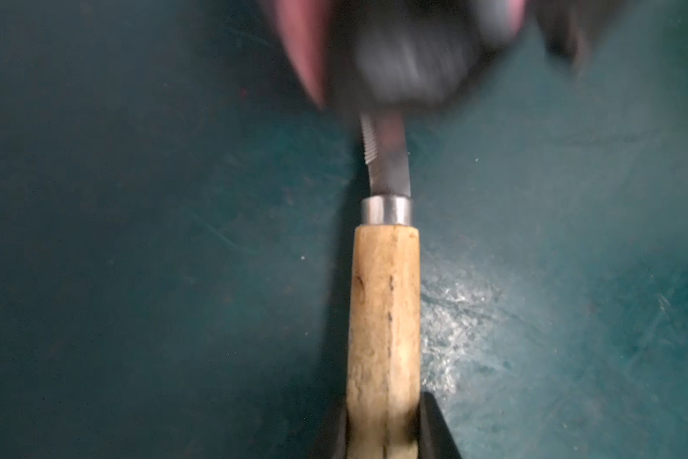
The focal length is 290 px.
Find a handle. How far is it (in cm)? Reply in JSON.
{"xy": [385, 357], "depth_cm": 7.5}
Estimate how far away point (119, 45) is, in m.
0.08
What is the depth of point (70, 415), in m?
0.08
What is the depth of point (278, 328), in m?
0.09
